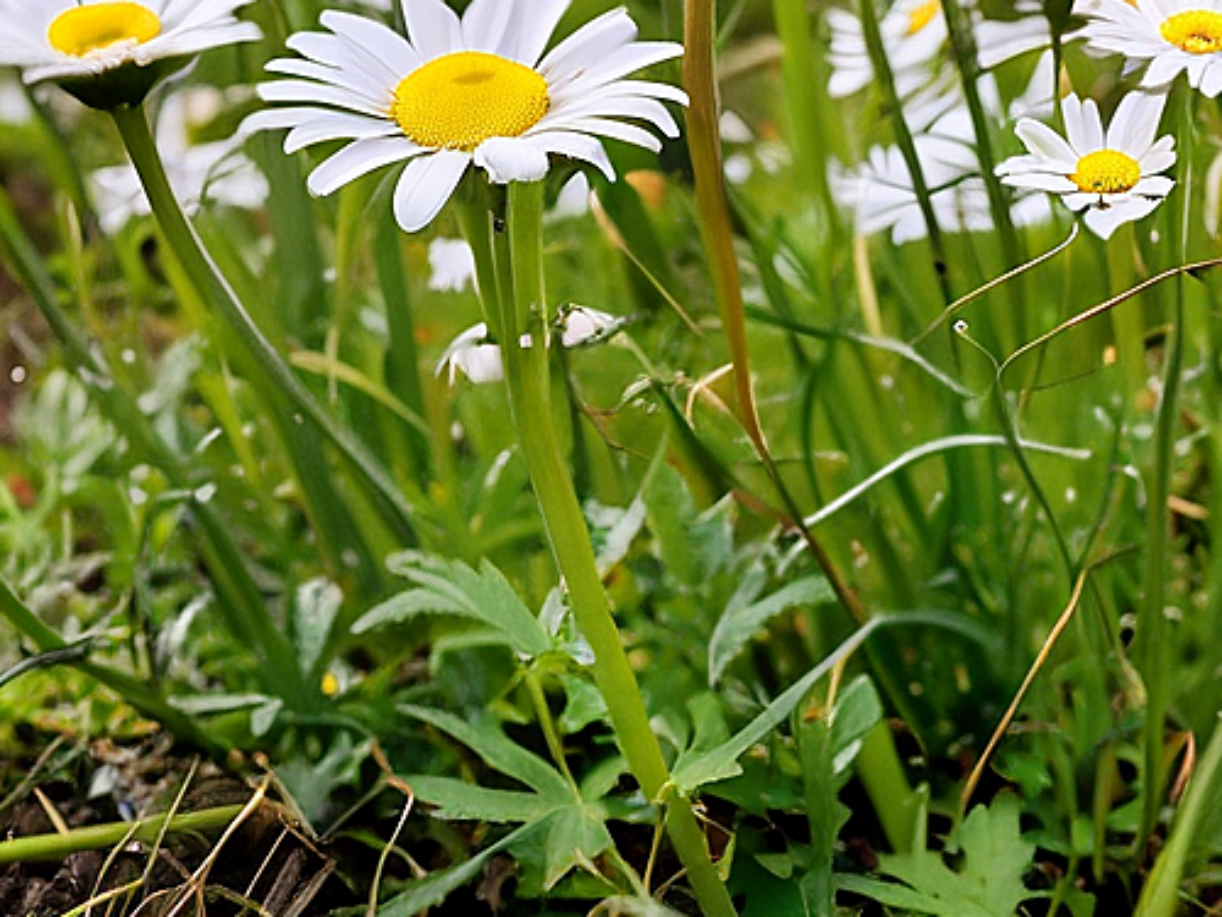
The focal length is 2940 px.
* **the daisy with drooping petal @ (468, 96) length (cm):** 5
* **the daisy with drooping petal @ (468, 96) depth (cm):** 33
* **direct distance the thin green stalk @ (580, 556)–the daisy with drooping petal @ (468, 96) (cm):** 6
